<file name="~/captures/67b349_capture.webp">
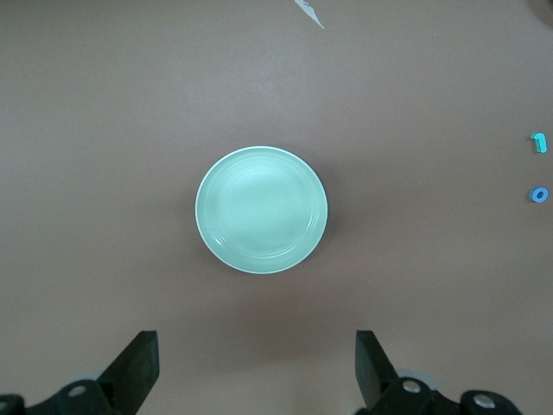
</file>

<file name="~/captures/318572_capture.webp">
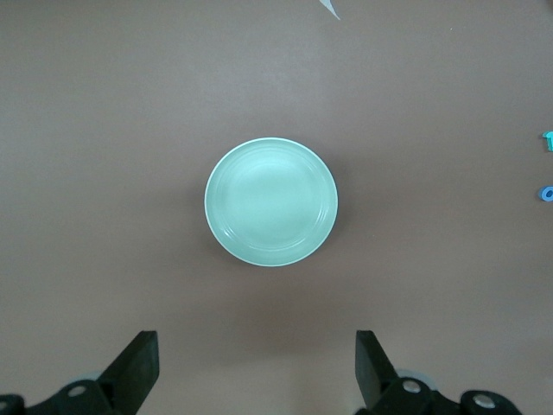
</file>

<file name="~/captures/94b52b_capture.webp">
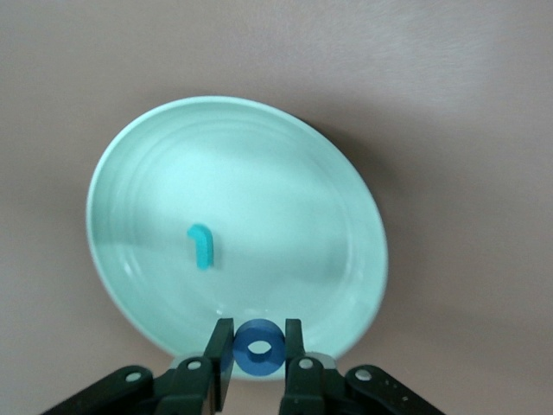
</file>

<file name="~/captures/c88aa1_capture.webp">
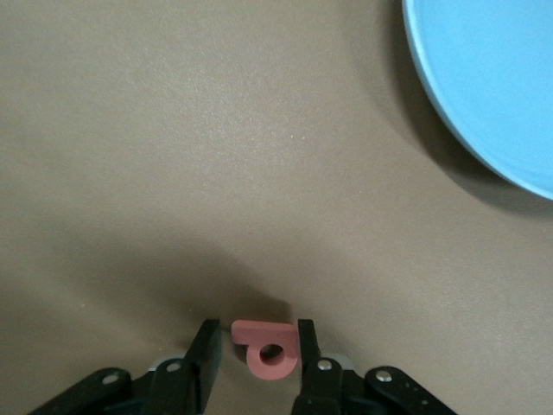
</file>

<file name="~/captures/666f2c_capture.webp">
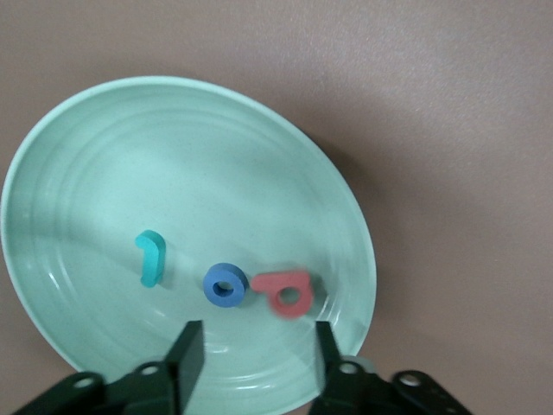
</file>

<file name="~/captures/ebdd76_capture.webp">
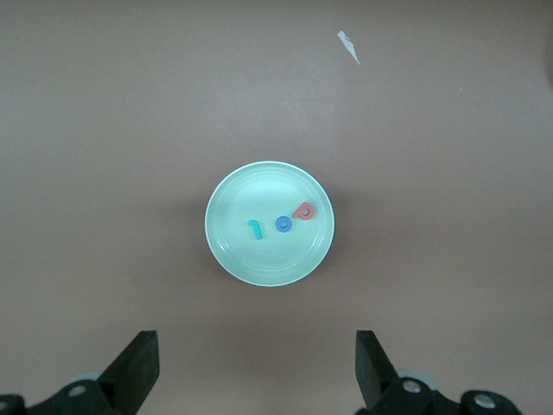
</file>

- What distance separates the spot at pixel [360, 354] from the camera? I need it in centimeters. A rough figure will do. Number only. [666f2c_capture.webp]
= 20
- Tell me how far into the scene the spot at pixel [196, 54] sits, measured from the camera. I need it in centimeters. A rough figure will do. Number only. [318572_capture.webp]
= 47
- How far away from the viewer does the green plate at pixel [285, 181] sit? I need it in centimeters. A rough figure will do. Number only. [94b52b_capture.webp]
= 21
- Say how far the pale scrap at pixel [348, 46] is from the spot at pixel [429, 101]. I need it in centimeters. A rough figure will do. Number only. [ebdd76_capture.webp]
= 15
